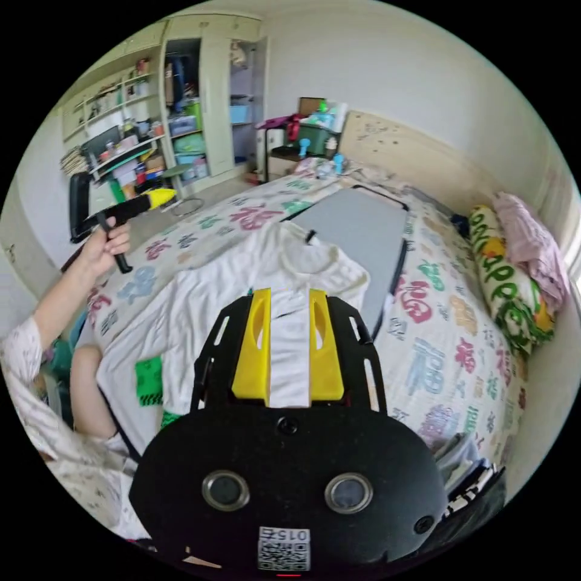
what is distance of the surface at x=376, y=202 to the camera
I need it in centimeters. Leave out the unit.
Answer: 204.7
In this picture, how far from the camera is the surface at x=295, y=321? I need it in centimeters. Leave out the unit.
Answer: 93.9
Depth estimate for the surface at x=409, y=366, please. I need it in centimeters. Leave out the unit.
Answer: 83.0
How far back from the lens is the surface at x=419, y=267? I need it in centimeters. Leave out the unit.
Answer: 133.3
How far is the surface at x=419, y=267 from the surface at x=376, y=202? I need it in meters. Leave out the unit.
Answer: 1.300
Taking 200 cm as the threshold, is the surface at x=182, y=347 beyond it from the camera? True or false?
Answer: False.
